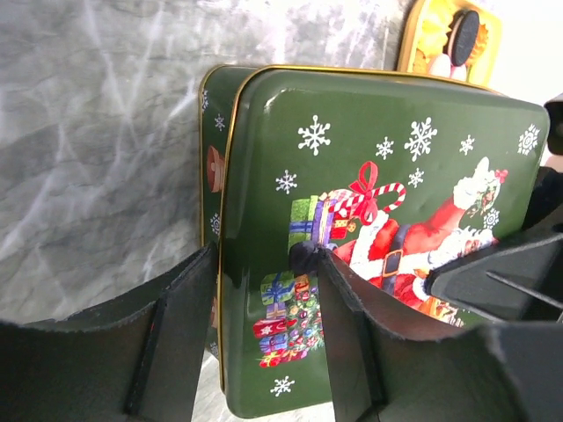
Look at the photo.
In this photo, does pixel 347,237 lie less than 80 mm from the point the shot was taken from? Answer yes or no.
no
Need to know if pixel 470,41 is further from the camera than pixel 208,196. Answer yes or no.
yes
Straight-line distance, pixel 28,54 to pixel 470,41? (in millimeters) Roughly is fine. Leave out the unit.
329
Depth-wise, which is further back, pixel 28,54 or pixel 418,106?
pixel 418,106
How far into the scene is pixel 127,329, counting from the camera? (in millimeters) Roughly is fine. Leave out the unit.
64
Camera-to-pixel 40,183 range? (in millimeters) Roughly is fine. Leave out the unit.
119
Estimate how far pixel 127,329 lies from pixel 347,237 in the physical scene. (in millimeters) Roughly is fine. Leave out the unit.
106
